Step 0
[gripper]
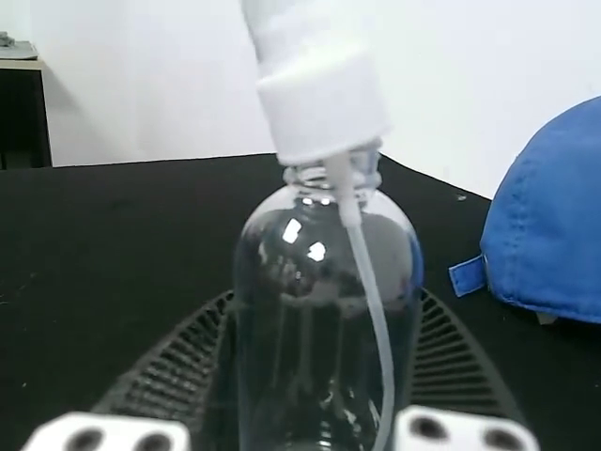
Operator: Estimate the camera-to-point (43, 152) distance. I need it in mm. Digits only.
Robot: 1466
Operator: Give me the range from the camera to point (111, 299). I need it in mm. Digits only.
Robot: 191
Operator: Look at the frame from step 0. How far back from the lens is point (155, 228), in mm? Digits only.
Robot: 248
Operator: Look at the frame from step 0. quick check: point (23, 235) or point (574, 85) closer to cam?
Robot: point (23, 235)
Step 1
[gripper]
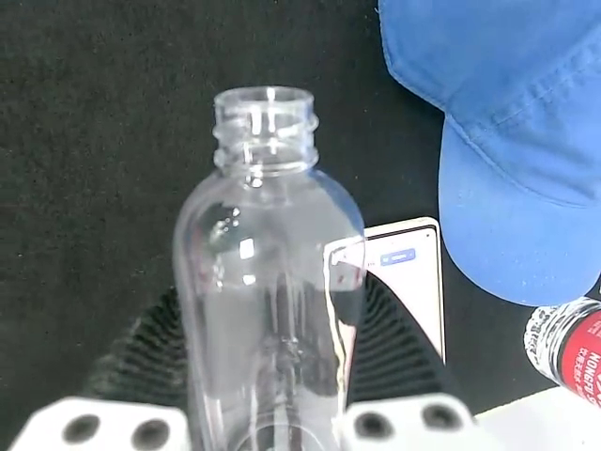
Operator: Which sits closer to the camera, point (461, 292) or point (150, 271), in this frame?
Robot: point (150, 271)
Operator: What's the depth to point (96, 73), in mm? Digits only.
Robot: 198
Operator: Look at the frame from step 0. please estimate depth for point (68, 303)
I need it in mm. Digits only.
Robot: 187
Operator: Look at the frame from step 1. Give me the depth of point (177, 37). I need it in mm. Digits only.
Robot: 204
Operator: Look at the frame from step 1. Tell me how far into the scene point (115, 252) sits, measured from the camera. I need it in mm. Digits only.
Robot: 214
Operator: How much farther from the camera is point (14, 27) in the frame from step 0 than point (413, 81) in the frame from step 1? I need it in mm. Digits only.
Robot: 1157
